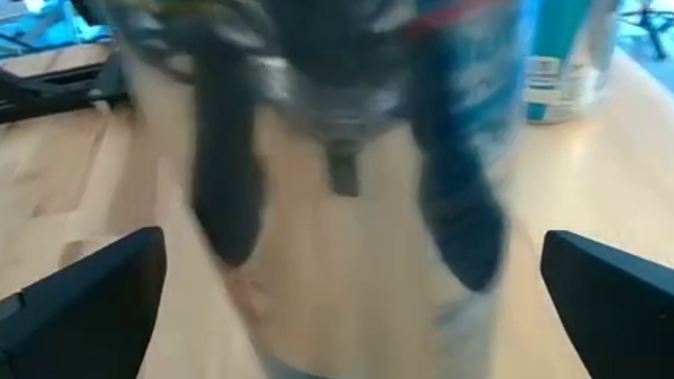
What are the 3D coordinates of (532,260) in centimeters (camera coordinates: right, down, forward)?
(6.5, 2.3, 17.3)

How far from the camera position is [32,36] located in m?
2.742

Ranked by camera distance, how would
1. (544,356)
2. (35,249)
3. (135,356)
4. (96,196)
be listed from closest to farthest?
(135,356)
(544,356)
(35,249)
(96,196)

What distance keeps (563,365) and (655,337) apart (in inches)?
2.92

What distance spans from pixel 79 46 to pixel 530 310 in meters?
0.749

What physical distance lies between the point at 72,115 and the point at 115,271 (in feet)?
1.878

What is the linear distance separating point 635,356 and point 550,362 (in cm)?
6.9

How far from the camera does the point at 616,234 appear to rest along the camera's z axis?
176mm

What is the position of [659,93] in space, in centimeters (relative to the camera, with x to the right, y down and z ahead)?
(14.3, -4.3, 22.8)

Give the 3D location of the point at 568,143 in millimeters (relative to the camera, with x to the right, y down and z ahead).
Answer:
(95, -19, 212)

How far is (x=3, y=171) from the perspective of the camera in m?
0.508

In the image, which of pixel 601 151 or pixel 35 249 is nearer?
pixel 601 151

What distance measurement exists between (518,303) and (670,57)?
7.344 ft

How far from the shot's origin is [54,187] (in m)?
0.480

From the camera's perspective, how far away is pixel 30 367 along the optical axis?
2.44 inches

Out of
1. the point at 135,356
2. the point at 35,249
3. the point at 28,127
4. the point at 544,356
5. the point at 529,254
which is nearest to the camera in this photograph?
the point at 135,356

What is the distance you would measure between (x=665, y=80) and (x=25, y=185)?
2063 mm

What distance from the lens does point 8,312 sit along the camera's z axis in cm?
6.7

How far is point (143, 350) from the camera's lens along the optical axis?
0.095m

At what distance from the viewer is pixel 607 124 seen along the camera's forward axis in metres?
0.217

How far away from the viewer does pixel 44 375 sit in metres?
0.065

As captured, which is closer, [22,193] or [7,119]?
[22,193]

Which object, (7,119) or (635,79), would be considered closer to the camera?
(635,79)
